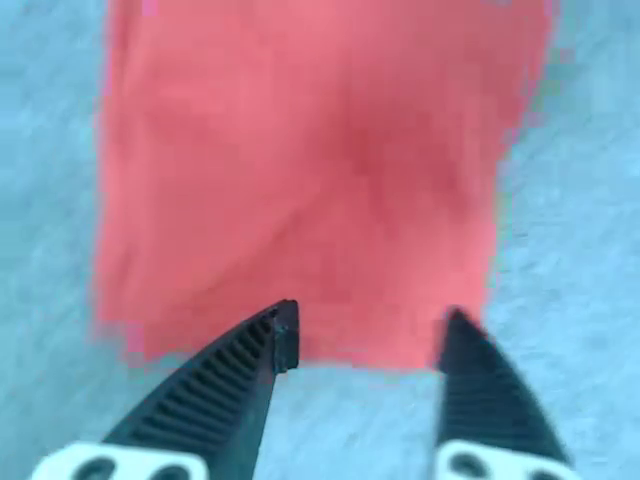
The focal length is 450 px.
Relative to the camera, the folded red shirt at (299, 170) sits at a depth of 18.8 centimeters.
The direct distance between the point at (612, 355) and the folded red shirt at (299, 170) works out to 18.8 centimeters.
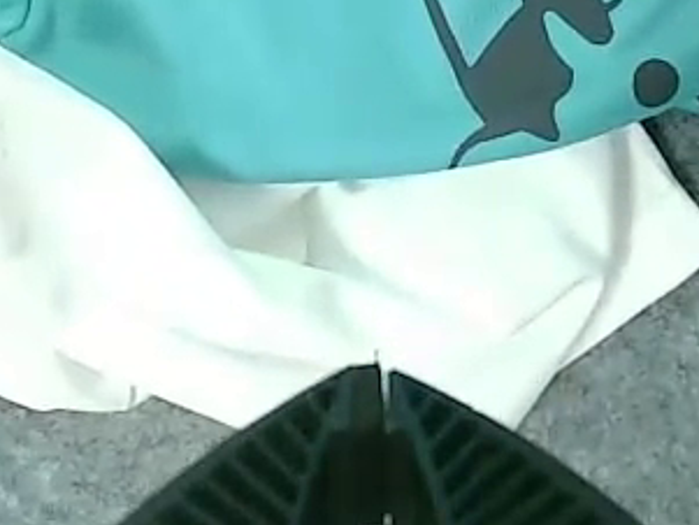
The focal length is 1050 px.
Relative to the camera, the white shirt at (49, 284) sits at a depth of 21.3 centimeters.
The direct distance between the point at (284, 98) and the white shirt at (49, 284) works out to 5.9 centimeters.
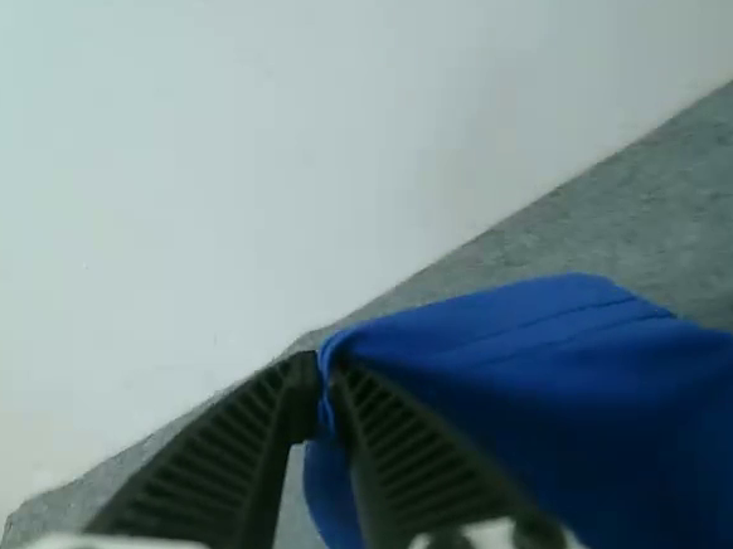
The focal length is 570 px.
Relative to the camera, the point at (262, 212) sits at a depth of 50.0 centimeters.
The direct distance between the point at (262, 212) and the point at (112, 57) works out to 16.6 centimeters.
